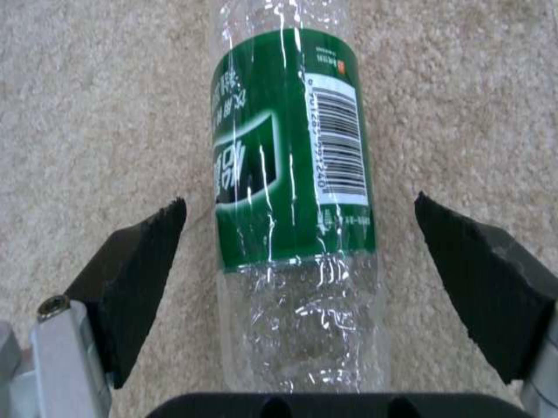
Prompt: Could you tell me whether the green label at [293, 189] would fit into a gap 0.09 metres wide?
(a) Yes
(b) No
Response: (a)

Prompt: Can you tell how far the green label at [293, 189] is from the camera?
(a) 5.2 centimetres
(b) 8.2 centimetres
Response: (b)

